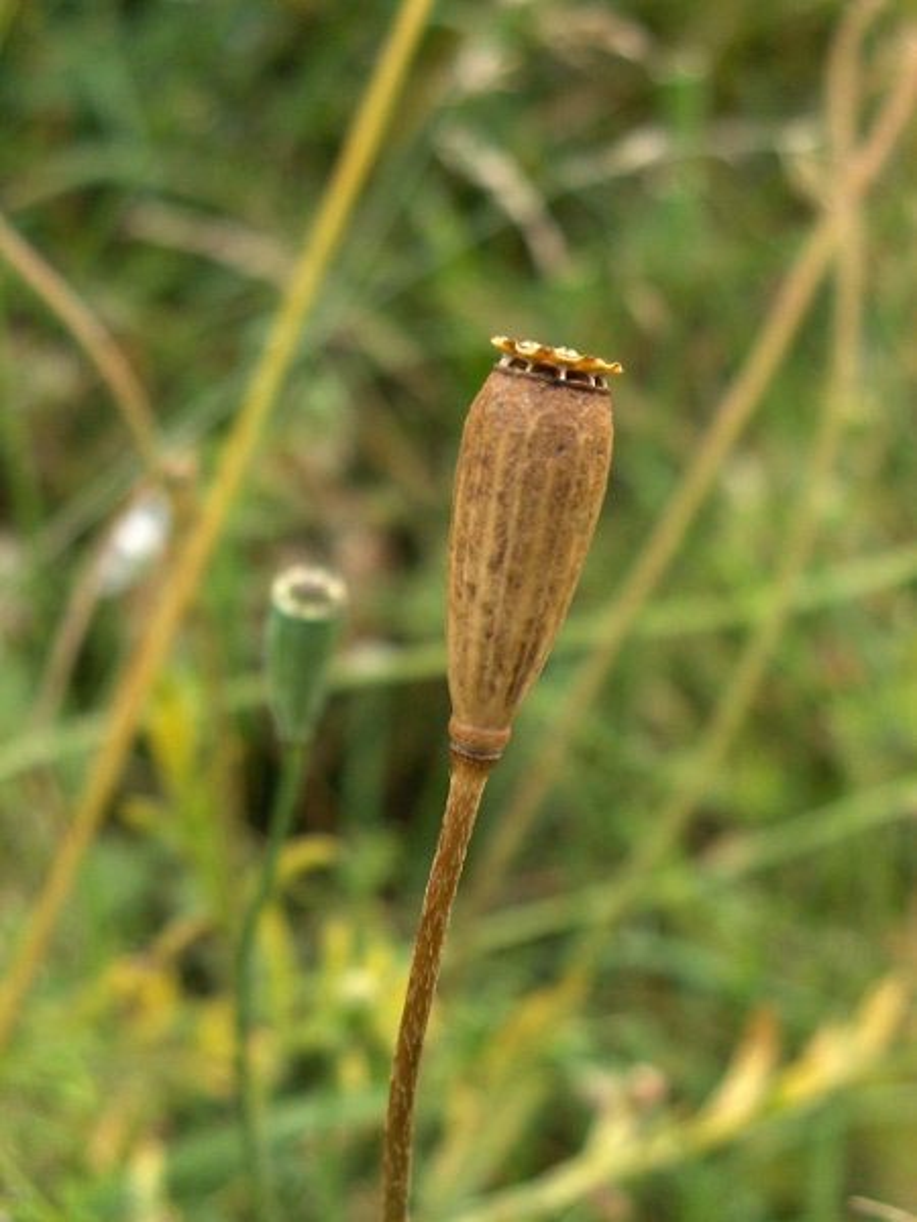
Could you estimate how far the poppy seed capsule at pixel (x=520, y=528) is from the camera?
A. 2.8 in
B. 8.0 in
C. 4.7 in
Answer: C.
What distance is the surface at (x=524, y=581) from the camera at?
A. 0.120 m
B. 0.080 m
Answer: A.
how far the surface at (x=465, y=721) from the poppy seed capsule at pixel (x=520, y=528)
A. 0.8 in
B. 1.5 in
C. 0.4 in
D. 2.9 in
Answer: C.
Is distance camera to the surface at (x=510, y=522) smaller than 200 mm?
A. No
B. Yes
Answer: B.
